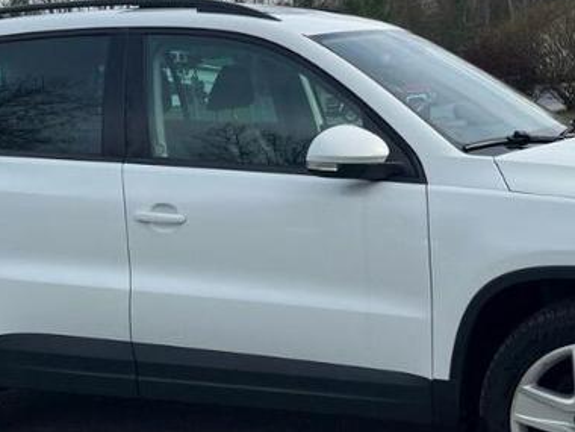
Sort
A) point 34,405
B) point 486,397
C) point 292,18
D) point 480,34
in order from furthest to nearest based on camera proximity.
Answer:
point 480,34 → point 34,405 → point 292,18 → point 486,397

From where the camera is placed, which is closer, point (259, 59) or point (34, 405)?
point (259, 59)

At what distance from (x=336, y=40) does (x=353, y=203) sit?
775 mm

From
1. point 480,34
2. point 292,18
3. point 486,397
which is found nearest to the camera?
point 486,397

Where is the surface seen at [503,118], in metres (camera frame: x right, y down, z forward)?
(0.85, -0.38, 4.39)

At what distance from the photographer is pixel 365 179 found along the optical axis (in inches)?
150

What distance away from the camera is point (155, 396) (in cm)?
439

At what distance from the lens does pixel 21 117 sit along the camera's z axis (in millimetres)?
4643

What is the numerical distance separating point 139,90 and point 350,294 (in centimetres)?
120

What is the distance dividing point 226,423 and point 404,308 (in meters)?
1.64

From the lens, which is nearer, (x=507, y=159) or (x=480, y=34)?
(x=507, y=159)

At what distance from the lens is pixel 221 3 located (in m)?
4.45

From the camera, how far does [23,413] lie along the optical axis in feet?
18.4

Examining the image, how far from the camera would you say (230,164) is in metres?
4.14

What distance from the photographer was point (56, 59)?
461 cm

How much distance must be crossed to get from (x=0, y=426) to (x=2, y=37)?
1.84 metres

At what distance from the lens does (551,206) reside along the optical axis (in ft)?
11.8

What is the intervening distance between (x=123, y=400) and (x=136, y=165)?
70.7 inches

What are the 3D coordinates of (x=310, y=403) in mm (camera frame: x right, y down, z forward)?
(86, 662, 4064)

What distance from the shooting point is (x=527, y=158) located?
3.80 meters

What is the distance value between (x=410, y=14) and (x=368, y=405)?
56009 mm

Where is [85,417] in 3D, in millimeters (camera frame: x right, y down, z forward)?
(-952, 945, 5466)

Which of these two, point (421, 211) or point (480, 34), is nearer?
point (421, 211)
